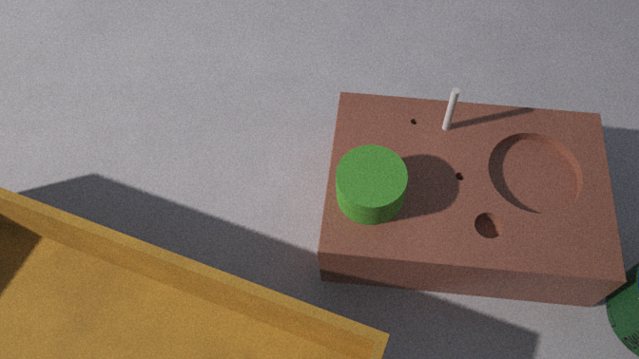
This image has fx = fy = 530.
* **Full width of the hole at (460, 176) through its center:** 0.5cm
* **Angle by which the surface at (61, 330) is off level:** 0°
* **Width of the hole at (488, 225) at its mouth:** 1.5cm
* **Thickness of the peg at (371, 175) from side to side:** 3.6cm
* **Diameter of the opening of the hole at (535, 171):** 5.1cm
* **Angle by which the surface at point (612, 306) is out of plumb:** 0°
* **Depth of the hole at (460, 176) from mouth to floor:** 0.6cm
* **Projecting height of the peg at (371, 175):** 2.1cm
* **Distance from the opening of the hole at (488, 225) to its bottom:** 0.9cm
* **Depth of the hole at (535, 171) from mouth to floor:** 0.7cm
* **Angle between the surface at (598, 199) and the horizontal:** 0°
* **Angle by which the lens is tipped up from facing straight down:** 29°
